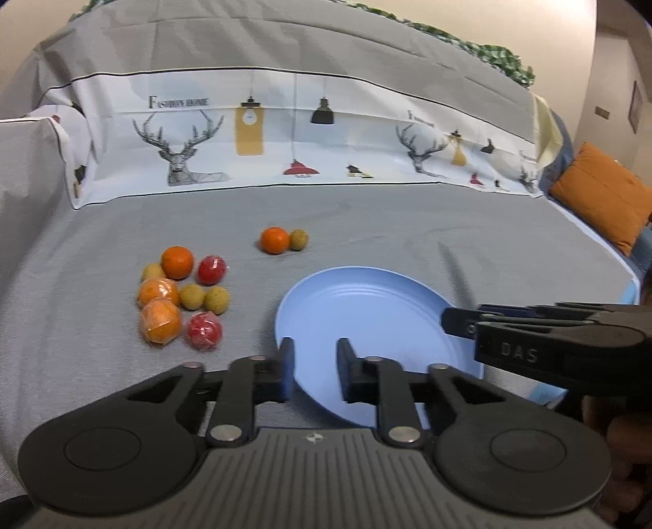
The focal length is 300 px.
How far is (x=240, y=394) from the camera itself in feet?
0.255

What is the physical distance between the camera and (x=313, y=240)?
42.4 cm

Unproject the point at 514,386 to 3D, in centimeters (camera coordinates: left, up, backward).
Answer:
(-20.9, -12.2, -25.7)

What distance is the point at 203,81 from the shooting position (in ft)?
1.656

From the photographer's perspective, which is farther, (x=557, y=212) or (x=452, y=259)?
(x=557, y=212)

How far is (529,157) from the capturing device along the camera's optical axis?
95.8 cm

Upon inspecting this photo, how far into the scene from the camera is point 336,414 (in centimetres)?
20.3

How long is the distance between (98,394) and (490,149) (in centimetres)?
114.7

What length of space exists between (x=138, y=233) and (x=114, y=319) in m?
0.164

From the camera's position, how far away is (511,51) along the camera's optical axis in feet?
2.676

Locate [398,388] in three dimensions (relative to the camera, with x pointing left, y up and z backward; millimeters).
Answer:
(-24, -35, -83)

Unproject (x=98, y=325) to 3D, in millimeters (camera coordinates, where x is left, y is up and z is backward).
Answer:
(211, -52, -233)

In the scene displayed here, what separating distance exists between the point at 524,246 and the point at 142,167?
2.677 ft

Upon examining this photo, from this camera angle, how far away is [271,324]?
0.287 metres

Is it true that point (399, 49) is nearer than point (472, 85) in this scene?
Yes

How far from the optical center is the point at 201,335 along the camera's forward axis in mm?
234

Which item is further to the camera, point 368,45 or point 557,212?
point 557,212

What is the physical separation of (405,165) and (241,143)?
0.434 m

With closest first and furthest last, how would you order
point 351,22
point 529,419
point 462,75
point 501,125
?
point 529,419, point 351,22, point 462,75, point 501,125

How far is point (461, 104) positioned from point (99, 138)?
37.89 inches

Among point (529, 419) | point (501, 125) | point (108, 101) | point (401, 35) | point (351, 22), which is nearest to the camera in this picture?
point (529, 419)

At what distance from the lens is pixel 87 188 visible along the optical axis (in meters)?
0.435

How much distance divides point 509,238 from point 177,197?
0.668m
